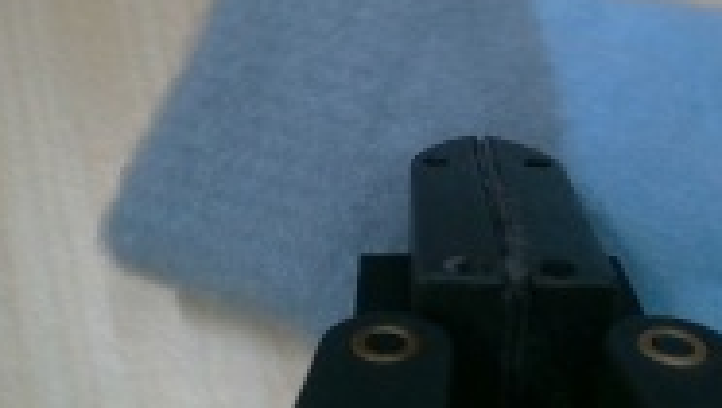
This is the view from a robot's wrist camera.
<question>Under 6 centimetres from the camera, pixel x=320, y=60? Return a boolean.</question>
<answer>false</answer>
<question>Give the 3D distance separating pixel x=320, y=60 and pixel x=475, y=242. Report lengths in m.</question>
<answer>0.050 metres</answer>
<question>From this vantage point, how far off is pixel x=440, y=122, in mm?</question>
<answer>110 millimetres</answer>
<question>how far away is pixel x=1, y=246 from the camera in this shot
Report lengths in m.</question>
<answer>0.136 metres</answer>
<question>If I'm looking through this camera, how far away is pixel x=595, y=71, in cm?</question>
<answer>10.7 centimetres</answer>
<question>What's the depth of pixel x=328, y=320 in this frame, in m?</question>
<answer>0.100 metres</answer>
